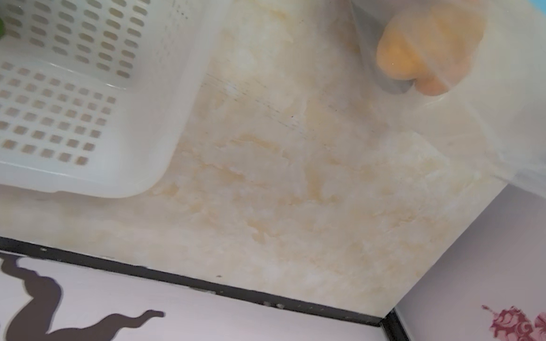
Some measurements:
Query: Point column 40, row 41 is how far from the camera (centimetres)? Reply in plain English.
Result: Approximately 28.2 centimetres.
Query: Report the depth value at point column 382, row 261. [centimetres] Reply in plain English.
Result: Somewhere near 53.4 centimetres.
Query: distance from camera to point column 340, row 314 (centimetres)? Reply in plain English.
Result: Maybe 60.9 centimetres.
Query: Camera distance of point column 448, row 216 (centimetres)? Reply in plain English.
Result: Looks like 50.4 centimetres.
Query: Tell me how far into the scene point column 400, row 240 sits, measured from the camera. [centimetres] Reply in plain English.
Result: It's roughly 51.3 centimetres from the lens.
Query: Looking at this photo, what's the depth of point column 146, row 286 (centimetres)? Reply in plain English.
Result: About 47.1 centimetres from the camera.
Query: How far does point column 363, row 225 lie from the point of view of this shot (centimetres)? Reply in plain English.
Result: Depth: 47.7 centimetres.
